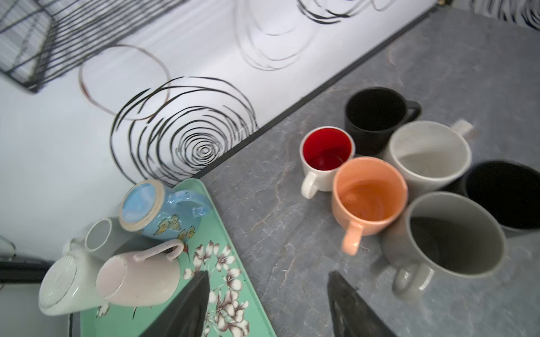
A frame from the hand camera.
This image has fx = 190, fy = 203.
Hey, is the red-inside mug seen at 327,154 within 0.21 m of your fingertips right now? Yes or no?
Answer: No.
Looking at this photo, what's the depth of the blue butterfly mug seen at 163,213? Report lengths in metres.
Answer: The camera is 0.306 m from the blue butterfly mug seen at 163,213.
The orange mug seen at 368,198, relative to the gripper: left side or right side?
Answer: The answer is right.
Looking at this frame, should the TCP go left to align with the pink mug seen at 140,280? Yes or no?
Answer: Yes.
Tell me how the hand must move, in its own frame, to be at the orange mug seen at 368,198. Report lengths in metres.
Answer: Measured from the fingertips in the tool frame, the orange mug seen at 368,198 lies 0.175 m right, 0.096 m down and 0.207 m forward.
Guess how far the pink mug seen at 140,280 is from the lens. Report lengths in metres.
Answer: Depth: 0.285 m.
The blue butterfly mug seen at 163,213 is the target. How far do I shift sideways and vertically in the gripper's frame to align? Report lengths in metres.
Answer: To center the blue butterfly mug seen at 163,213 on the tool axis, the gripper moves 0.167 m left and 0.106 m down.
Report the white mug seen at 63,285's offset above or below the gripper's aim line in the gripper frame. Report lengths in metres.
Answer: Move 0.206 m down.
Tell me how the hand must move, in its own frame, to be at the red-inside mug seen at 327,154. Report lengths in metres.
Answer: Measured from the fingertips in the gripper's own frame, the red-inside mug seen at 327,154 lies 0.118 m right, 0.047 m down and 0.274 m forward.
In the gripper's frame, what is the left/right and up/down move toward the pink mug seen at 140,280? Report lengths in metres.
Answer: The in-plane displacement from the gripper axis to the pink mug seen at 140,280 amounts to 0.191 m left and 0.178 m down.
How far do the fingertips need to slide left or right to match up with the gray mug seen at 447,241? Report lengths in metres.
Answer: 0.241 m right.
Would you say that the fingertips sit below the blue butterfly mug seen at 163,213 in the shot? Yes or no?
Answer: Yes.
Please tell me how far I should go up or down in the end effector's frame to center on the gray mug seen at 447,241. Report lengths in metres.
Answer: The up/down offset of the gray mug seen at 447,241 from the tool axis, in the tool frame, is 0.103 m down.
